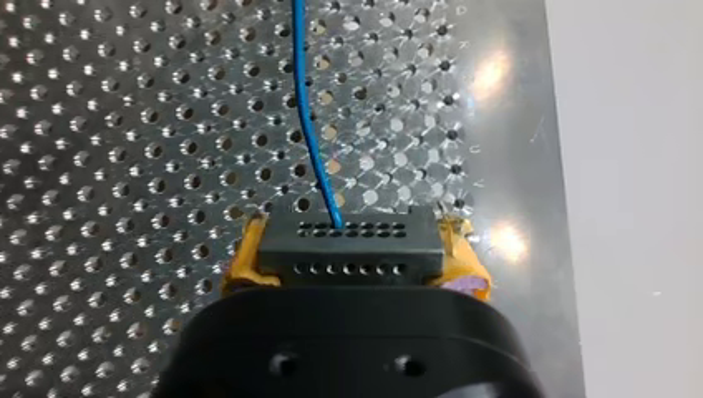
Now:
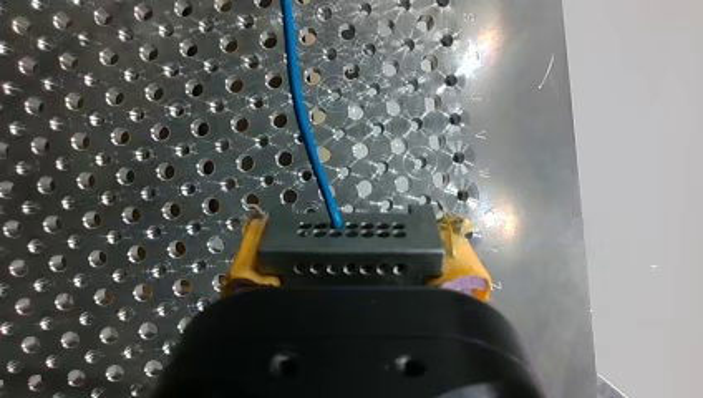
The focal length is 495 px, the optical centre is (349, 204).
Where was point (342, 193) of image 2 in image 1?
[350, 201]
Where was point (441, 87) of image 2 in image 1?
[440, 104]
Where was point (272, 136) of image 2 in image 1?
[288, 151]
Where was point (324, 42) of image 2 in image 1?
[335, 66]
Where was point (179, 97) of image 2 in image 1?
[207, 115]
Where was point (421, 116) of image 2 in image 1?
[423, 133]
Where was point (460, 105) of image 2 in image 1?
[457, 122]
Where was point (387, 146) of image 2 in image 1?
[391, 159]
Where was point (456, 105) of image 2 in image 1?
[454, 122]
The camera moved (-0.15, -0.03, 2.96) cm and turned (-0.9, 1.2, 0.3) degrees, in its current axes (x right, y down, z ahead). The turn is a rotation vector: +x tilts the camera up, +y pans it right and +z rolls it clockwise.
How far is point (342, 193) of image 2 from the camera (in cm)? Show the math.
Same point in image 1: (350, 201)
Lens distortion: small
Corrected for the turn = (350, 201) rotated by (0.9, -1.2, -0.3) degrees = (340, 193)
Parallax in x = 340 - 342 = -2 px, too small to triangulate
Estimated depth ~ 25.8 cm
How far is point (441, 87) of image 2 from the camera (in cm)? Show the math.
Same point in image 1: (440, 104)
Lens distortion: small
Corrected for the turn = (440, 104) rotated by (0.9, -1.2, -0.3) degrees = (429, 96)
Parallax in x = 429 - 441 = -12 px
Pixels from centre = 429 - 349 = 80 px
Depth = (focal length * move right - pixels from centre * move ahead) / parallax = (495 * (-0.15) - 80 * 2.96) / (-12) = (-74.25 - 236.8) / (-12) = -311.05 / (-12) = 25.9 cm
